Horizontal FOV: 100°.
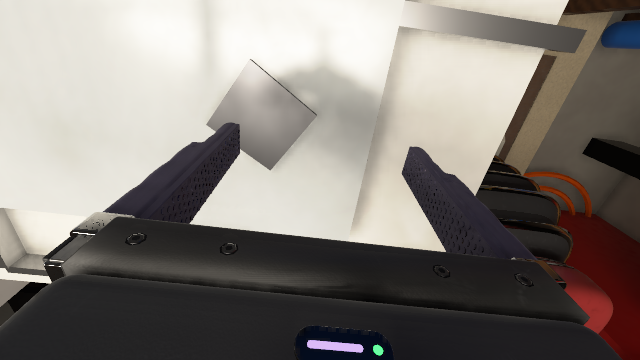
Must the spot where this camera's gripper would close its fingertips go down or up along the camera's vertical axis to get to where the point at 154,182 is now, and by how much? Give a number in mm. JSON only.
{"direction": "down", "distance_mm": 24}

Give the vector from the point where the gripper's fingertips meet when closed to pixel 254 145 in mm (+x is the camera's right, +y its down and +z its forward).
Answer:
(-79, -17, 104)

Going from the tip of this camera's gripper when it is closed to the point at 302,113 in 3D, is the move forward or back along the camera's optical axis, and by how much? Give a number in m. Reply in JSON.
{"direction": "forward", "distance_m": 0.086}

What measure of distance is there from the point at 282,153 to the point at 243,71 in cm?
9.6

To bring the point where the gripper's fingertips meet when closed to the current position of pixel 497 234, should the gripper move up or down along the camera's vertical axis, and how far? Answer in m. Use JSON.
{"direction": "down", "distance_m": 0.046}

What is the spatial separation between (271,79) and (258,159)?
3.66 inches

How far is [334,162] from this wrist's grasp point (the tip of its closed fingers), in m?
0.121

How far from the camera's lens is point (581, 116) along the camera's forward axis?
3.843 ft

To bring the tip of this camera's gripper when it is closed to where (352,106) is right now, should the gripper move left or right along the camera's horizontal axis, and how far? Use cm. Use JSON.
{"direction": "right", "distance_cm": 3.3}

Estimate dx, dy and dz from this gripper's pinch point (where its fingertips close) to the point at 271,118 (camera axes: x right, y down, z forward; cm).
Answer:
(-5.7, -4.5, 8.9)

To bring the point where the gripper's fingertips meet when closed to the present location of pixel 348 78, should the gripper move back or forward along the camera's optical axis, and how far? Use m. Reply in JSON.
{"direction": "forward", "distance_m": 0.075}

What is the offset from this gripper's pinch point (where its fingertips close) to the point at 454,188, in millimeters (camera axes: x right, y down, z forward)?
(70, 28, -60)

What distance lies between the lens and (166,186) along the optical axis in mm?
112

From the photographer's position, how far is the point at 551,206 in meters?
0.683

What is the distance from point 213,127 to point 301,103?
4.06 inches

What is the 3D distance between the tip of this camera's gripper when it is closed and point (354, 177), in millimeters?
138

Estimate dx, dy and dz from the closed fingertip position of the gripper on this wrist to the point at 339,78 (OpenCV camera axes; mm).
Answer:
(17, -83, 75)

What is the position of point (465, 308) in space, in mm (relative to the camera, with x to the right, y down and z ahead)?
(36, 32, 66)

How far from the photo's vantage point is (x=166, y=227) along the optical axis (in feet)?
0.248

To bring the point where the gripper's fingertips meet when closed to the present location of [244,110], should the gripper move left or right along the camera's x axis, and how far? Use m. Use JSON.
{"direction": "left", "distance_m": 0.085}
